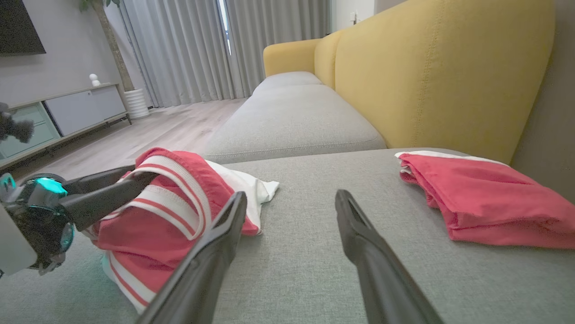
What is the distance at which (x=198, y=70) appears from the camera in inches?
133.56

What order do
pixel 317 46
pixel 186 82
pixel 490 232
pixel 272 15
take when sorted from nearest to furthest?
pixel 490 232
pixel 317 46
pixel 272 15
pixel 186 82

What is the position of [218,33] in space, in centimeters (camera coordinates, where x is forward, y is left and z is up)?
(315.5, 100.6, 212.3)

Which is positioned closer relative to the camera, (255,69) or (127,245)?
(127,245)

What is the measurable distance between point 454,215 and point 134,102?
11.761ft

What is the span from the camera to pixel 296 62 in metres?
2.546

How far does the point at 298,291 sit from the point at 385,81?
2.185 feet

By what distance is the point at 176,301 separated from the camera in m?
0.061

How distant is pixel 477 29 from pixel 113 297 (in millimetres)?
726

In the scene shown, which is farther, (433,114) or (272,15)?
(272,15)

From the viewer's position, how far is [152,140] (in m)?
2.011

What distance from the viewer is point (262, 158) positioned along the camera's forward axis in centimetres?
62.3

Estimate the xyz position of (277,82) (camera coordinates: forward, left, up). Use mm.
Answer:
(1829, 82, 810)

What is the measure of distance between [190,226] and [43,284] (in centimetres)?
19.5

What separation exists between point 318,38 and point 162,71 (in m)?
2.416

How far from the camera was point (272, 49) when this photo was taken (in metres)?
2.547

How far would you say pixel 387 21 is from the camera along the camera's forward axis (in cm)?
66.0

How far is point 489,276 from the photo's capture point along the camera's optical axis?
18.8 centimetres

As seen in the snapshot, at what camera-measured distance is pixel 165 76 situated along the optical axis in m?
3.421

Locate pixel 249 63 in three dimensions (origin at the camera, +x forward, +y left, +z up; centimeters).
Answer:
(334.1, 58.6, 177.1)

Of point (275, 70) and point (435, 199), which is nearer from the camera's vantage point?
point (435, 199)

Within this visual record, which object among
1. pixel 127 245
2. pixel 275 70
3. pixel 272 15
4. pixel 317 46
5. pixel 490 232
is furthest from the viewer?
pixel 272 15

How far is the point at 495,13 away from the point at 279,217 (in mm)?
590
